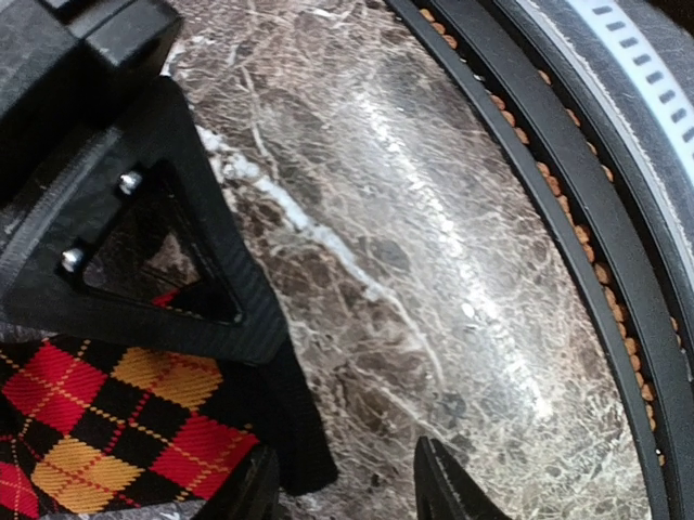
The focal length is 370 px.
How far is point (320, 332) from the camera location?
120 millimetres

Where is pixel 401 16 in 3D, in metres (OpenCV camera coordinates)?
(0.027, -0.104, 0.133)

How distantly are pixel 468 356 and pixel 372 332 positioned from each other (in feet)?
0.111

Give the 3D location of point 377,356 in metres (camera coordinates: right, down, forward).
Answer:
(0.013, 0.031, 0.119)

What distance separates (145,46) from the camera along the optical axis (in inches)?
1.95

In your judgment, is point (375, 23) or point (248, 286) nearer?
point (248, 286)

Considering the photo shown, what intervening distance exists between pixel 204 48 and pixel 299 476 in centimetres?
17.2

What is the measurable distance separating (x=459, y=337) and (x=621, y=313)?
74mm

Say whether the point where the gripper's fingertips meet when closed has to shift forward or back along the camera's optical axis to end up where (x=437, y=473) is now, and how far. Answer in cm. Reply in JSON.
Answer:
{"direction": "back", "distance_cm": 2.2}

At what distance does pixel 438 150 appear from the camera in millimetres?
125

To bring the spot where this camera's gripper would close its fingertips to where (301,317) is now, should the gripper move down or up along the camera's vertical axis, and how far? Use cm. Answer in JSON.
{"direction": "up", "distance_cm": 3.5}

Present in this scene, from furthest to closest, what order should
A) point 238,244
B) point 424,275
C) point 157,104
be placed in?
point 424,275 > point 238,244 > point 157,104

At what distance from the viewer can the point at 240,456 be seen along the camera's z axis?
11.1cm

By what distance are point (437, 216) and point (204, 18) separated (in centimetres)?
13.6

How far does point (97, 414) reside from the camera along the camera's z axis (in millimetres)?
112

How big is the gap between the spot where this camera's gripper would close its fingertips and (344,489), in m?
0.033

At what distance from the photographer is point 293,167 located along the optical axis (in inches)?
5.00

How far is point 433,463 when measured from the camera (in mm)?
76

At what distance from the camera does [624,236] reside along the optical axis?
118mm

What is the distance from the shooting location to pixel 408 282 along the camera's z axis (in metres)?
0.121

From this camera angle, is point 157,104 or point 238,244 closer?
point 157,104

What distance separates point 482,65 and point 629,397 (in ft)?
0.486

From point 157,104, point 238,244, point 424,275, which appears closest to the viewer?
point 157,104

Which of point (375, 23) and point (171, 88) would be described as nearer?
point (171, 88)

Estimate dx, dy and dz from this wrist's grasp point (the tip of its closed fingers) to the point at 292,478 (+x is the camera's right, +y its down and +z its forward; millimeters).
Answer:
(-18, 18, 17)

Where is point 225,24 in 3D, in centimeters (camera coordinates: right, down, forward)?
(-5.0, -10.5, 13.7)
